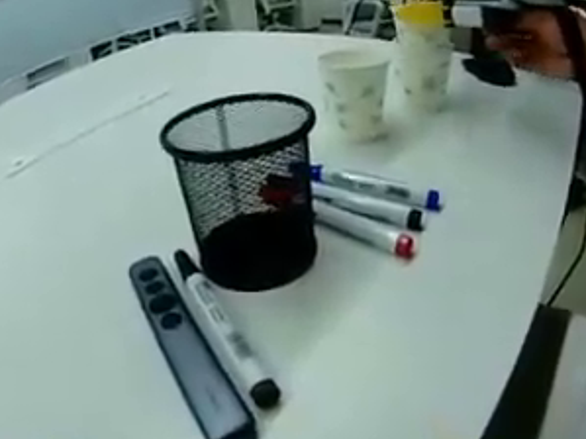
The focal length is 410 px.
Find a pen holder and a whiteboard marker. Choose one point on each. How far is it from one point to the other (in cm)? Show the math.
Pen holder: pixel (257, 124), depth ≈ 26.4 cm
Whiteboard marker: pixel (230, 345), depth ≈ 21.1 cm
Offset across the image ≈ 13.4 cm
Depth offset = 26.4 - 21.1 = 5.3 cm
Distance = √(offset across the image² + depth offset²) = √(13.4² + 5.3²) = 14.4 cm
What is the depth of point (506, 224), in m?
0.28
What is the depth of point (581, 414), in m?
0.26
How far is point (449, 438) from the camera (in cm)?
16.8
